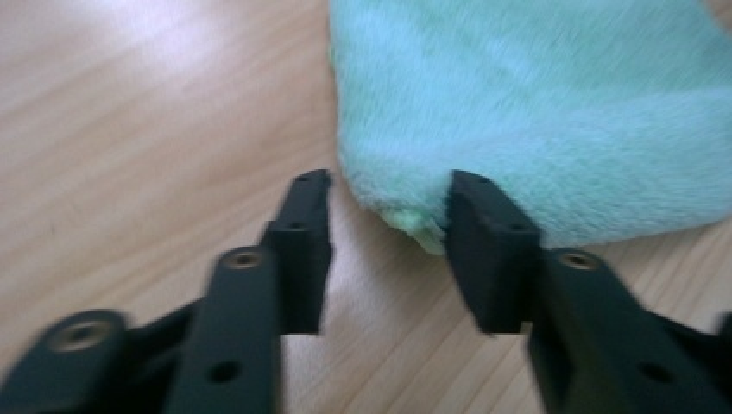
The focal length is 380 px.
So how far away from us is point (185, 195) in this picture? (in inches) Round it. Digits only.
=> 6
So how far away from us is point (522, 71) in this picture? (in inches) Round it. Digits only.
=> 8
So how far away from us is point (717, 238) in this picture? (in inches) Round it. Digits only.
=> 6
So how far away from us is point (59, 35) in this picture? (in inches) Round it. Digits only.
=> 8
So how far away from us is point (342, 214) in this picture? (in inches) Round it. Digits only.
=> 6
